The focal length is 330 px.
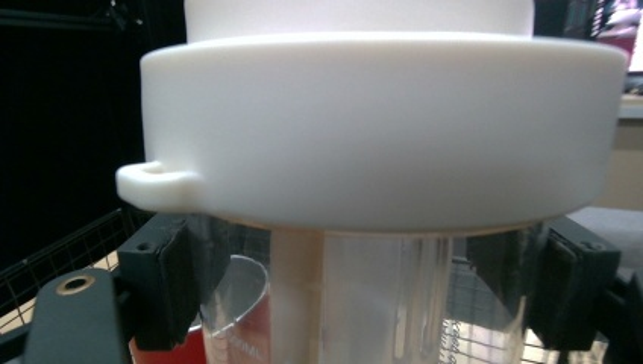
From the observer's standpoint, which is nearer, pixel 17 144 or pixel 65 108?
pixel 17 144

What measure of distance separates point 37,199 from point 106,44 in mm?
565

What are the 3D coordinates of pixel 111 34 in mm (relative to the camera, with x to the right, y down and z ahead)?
(-727, -512, 1135)

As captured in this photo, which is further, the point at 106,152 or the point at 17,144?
the point at 106,152

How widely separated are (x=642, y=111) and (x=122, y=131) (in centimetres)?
183.4

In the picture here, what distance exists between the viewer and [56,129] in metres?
1.01

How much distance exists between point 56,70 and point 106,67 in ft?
0.60

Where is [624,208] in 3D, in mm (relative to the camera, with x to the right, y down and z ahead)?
(1162, 103, 1254)

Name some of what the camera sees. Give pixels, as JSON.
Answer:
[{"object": "clear cup", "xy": [364, 302]}]

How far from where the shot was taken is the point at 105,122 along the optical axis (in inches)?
45.56

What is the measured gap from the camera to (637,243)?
1.59 m

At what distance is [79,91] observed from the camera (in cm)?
106.5

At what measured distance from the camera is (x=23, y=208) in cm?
93.8

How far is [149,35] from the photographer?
1086 millimetres

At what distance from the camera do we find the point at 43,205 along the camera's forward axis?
985 millimetres

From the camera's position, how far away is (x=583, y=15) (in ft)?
4.66

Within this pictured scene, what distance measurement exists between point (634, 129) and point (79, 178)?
1908 mm
